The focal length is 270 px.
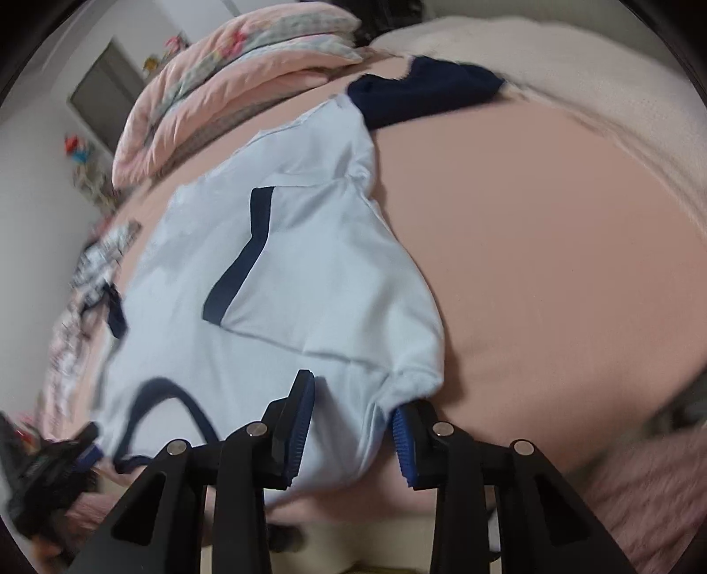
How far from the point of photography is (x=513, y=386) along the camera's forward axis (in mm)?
101

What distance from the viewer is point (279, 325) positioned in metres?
0.151

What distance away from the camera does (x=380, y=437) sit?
0.103 meters

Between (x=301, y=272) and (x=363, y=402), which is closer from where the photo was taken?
(x=363, y=402)

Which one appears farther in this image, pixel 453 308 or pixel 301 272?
pixel 301 272

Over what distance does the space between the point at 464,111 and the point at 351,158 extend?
13.8cm

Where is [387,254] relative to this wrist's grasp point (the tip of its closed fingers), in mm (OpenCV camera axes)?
(18, -66, 18)

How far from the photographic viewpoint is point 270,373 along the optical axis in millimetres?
142

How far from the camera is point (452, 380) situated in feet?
0.373

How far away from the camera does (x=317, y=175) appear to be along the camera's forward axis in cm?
21.0

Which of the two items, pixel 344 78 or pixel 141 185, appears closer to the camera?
pixel 344 78

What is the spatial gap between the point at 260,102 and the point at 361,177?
2.050 feet

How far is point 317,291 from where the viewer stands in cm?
15.1

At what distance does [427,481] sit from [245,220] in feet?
0.761

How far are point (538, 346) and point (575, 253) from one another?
0.061m

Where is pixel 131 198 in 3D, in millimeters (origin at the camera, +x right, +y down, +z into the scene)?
(-1165, -583, 1007)

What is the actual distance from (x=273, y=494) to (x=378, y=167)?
244 mm

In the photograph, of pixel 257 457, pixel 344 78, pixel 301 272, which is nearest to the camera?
pixel 257 457

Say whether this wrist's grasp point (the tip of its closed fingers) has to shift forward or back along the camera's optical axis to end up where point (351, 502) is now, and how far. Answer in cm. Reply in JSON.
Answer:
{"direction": "back", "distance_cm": 2.7}

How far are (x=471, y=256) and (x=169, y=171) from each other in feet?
3.522

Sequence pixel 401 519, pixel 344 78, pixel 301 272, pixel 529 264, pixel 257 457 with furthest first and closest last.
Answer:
pixel 344 78
pixel 301 272
pixel 529 264
pixel 401 519
pixel 257 457

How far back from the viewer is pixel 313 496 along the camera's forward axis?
10.9 cm

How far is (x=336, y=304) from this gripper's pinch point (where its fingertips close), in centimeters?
4.1

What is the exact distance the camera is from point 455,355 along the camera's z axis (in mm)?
118

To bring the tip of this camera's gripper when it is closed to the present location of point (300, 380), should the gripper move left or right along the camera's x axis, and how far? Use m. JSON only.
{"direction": "left", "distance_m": 0.022}

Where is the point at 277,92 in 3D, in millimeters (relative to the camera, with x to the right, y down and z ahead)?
(-191, -553, 515)

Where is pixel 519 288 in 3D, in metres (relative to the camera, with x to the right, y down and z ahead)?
(0.084, -0.010, 0.118)
